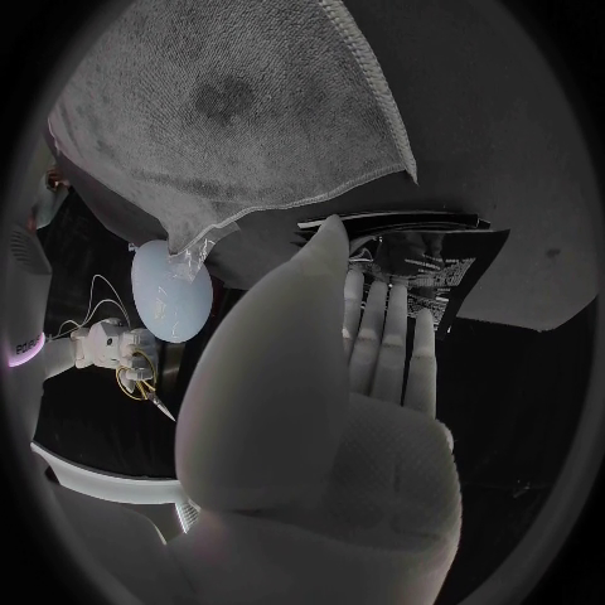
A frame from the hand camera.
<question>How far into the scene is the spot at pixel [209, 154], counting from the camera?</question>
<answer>around 10 centimetres</answer>
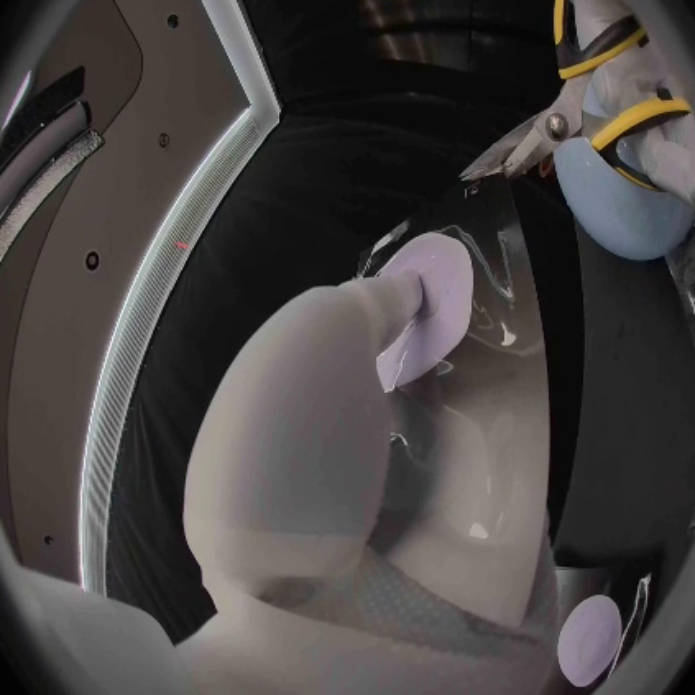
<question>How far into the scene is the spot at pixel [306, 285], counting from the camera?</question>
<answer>around 80 centimetres</answer>
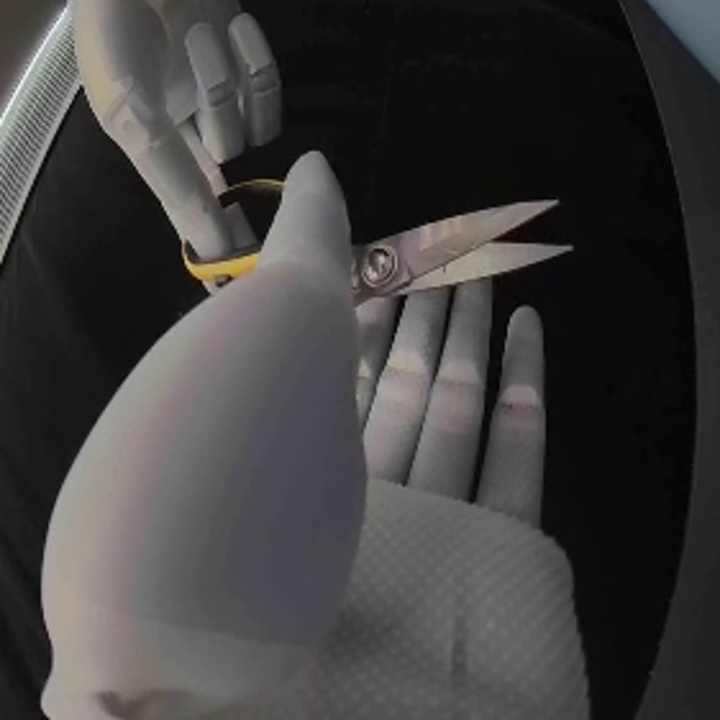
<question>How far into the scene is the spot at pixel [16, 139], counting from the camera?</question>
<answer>around 73 centimetres</answer>
